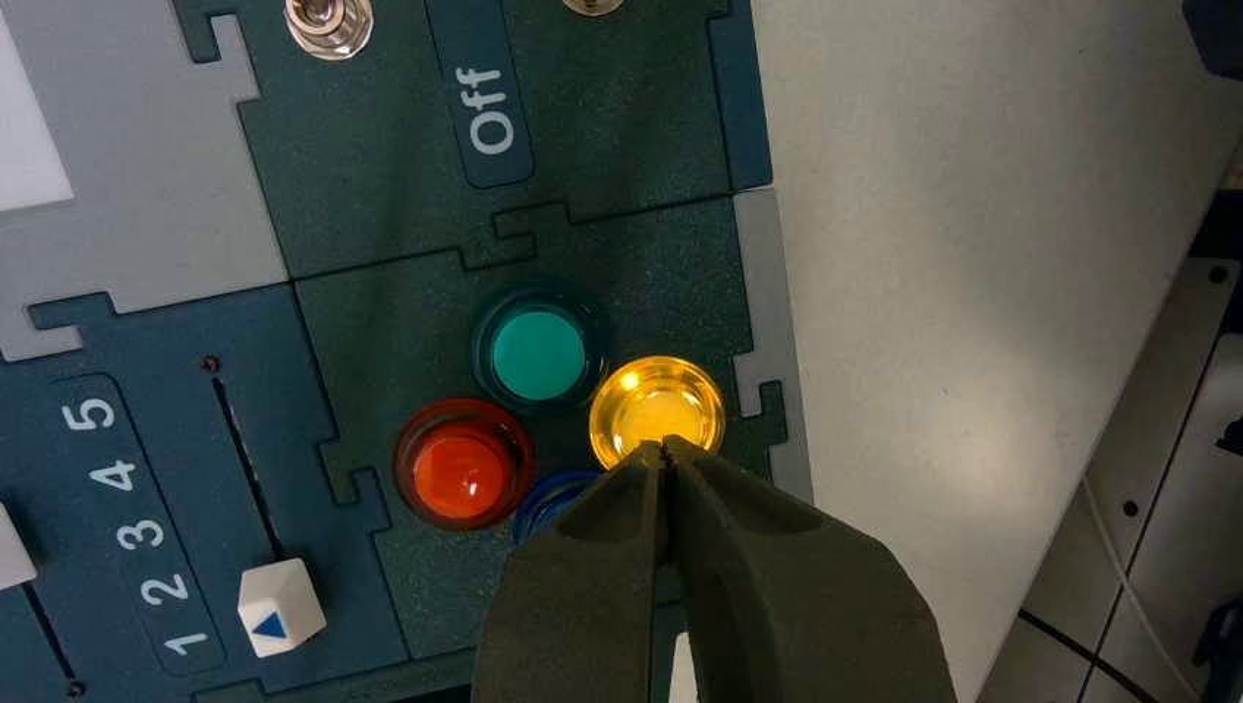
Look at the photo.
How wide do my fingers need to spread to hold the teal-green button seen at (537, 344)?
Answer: 2.0cm
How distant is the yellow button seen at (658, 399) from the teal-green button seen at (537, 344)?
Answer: 3.0cm
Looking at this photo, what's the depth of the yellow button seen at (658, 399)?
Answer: 14.5cm
